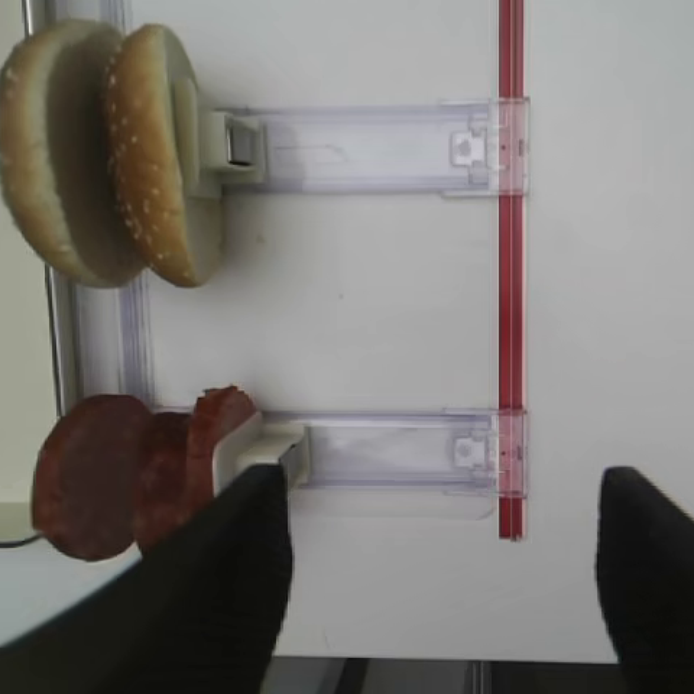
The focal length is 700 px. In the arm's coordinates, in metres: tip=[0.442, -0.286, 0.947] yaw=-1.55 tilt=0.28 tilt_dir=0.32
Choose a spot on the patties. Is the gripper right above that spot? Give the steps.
Patties: at (130, 469)
Spot straight below the gripper: (476, 353)
Error right in the picture ~ -0.127 m
Error up in the picture ~ -0.037 m
Picture right, in the arm's axes = (cos(yaw), sin(yaw)) = (cos(-1.55), sin(-1.55)) = (0.021, -1.000)
Picture up, in the arm's axes = (-sin(yaw), cos(yaw)) = (1.000, 0.021)
Move = error right * picture right + error up * picture up = -0.127 * (0.021, -1.000) + (-0.037) * (1.000, 0.021) = (-0.040, 0.126) m
New position = tip + move = (0.442, -0.286) + (-0.040, 0.126) = (0.402, -0.160) m
Distance to move = sqrt((-0.040)**2 + 0.126**2) = 0.132 m
Lined up (within 0.02 m)? 0.132 >= 0.02, so no
